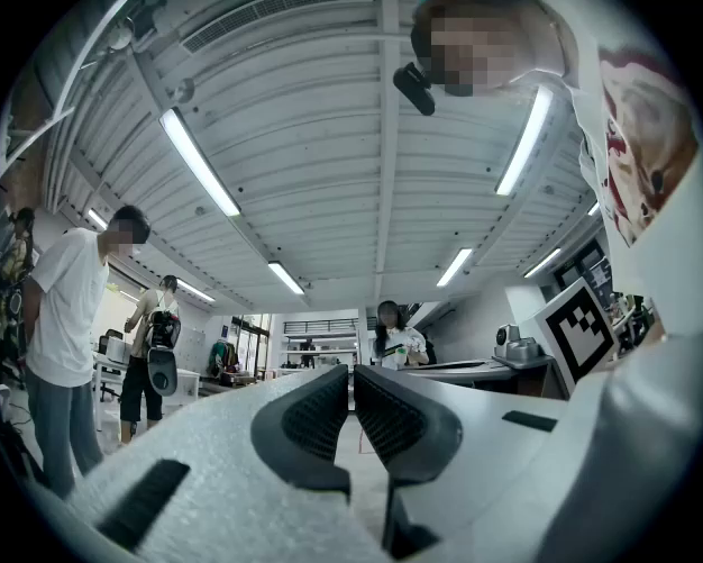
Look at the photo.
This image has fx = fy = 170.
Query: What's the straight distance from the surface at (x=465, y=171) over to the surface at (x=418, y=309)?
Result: Roughly 4.87 m
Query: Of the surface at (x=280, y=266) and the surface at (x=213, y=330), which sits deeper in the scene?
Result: The surface at (x=213, y=330)
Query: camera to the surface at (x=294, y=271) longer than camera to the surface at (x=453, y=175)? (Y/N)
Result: Y
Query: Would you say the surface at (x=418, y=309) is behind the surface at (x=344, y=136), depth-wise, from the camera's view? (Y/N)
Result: Y
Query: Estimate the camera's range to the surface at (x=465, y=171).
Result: Roughly 1.64 m
